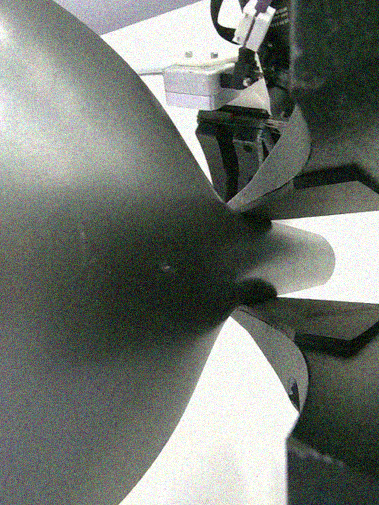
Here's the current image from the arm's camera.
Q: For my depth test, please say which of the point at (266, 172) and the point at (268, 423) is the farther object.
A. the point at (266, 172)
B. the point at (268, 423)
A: B
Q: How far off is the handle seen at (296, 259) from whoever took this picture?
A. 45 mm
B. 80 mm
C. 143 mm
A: C
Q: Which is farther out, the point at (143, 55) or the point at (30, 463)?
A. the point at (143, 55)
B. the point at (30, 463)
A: A
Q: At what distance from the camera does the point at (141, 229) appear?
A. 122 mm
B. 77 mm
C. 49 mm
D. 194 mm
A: B
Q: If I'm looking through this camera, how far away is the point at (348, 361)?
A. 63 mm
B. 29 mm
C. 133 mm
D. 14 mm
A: A
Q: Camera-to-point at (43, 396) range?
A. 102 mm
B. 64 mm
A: B
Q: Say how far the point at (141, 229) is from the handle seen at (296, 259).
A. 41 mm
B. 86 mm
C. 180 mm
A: B
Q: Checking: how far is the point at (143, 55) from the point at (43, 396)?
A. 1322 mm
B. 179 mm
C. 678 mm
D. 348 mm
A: C
